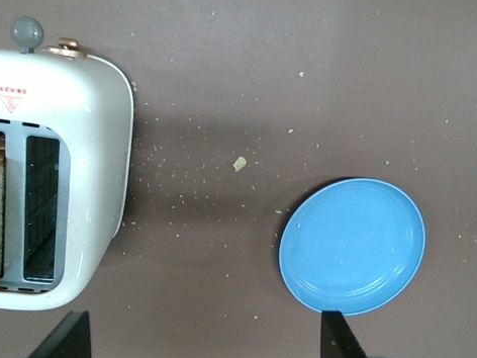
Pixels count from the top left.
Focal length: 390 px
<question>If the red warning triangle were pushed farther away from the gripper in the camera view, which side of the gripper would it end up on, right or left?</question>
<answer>left</answer>
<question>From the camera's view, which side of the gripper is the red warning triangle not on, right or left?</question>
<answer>right</answer>
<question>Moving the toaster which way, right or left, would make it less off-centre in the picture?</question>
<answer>right</answer>
